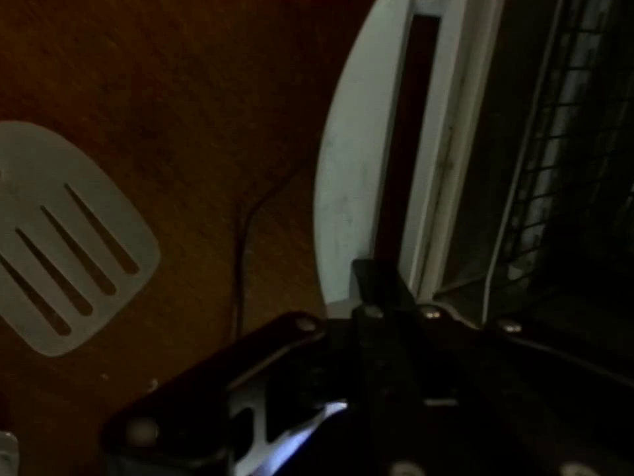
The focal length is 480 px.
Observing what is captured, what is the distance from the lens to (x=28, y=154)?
0.579ft

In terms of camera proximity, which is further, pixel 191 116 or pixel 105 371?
pixel 105 371

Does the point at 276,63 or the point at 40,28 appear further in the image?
the point at 276,63

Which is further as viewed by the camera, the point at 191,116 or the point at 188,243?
the point at 188,243

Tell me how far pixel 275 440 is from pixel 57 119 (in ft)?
0.512

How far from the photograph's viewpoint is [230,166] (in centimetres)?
25.0

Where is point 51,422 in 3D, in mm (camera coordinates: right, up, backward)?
(-135, -94, -237)

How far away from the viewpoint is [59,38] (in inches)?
7.12

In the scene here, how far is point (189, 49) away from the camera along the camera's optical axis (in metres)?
0.214

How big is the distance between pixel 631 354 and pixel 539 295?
0.076m

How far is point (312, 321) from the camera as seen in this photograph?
0.121 m

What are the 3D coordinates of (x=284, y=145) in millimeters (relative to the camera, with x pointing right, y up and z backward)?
(-18, 51, -267)

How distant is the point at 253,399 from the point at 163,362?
18.9 centimetres

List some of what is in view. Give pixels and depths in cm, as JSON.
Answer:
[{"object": "slotted spatula", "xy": [8, 205], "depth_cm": 17.9}]

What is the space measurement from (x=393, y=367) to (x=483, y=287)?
1.036 feet

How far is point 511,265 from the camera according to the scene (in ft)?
1.347

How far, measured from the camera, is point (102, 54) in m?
0.193

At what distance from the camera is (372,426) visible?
78mm
